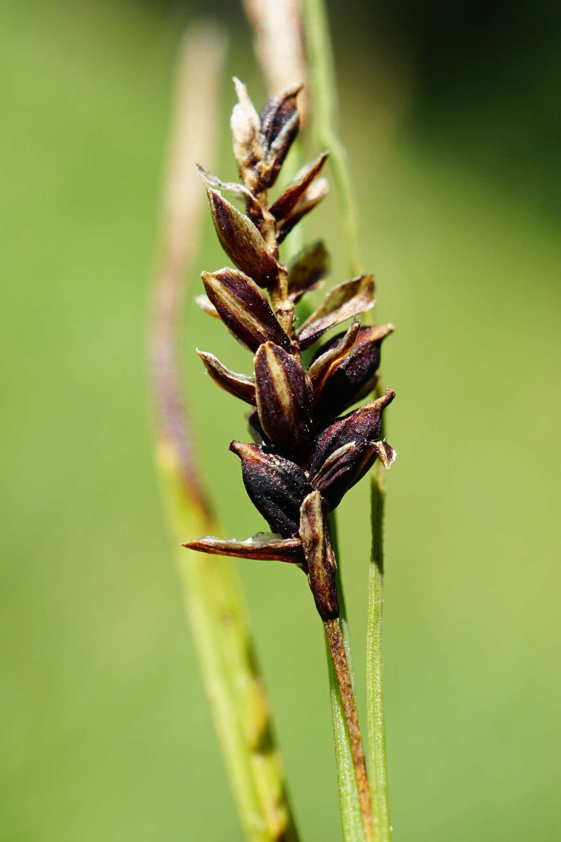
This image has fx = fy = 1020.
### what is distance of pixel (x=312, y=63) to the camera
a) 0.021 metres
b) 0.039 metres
b) 0.039 metres

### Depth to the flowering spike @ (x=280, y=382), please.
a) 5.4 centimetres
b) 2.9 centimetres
b) 2.9 centimetres

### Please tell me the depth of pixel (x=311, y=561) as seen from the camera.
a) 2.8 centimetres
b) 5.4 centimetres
a) 2.8 centimetres

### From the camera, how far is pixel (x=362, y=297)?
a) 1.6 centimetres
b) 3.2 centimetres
b) 3.2 centimetres

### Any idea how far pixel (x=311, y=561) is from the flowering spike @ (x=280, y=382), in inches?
0.2 inches

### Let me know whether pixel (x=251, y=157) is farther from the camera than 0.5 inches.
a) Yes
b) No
a) Yes

